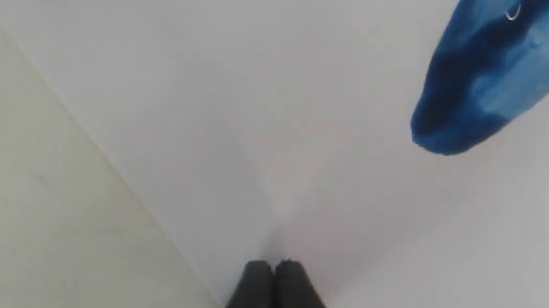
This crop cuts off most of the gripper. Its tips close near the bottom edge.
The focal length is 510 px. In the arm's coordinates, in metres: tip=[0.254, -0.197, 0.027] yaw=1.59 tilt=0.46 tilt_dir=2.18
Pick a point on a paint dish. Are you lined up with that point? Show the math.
Paint dish: at (524, 26)
Going straight down, the gripper lands at: (258, 286)
Offset right in the picture ≈ 0.081 m
Offset up in the picture ≈ 0.067 m
Picture right, in the arm's axes = (cos(yaw), sin(yaw)) = (cos(1.59), sin(1.59)) = (-0.019, 1.000)
Picture up, in the arm's axes = (-sin(yaw), cos(yaw)) = (-1.000, -0.019)
Move = offset right × picture right + offset up × picture up = 0.081 × (-0.019, 1.000) + 0.067 × (-1.000, -0.019) = (-0.069, 0.080) m
Target = tip + move = (0.254, -0.197) + (-0.069, 0.080) = (0.185, -0.117) m
Length of the move = √((-0.069)² + 0.080²) = 0.106 m
Lined up (within 0.02 m)? 0.106 ≥ 0.02, so no
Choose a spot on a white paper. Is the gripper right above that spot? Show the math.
White paper: at (243, 71)
Going straight down, the gripper lands at: (258, 286)
Offset right in the picture ≈ -0.004 m
Offset up in the picture ≈ 0.052 m
Picture right, in the arm's axes = (cos(yaw), sin(yaw)) = (cos(1.59), sin(1.59)) = (-0.019, 1.000)
Picture up, in the arm's axes = (-sin(yaw), cos(yaw)) = (-1.000, -0.019)
Move = offset right × picture right + offset up × picture up = -0.004 × (-0.019, 1.000) + 0.052 × (-1.000, -0.019) = (-0.052, -0.005) m
Target = tip + move = (0.254, -0.197) + (-0.052, -0.005) = (0.202, -0.202) m
Length of the move = √((-0.052)² + (-0.005)²) = 0.052 m
Lined up (within 0.02 m)? 0.052 ≥ 0.02, so no
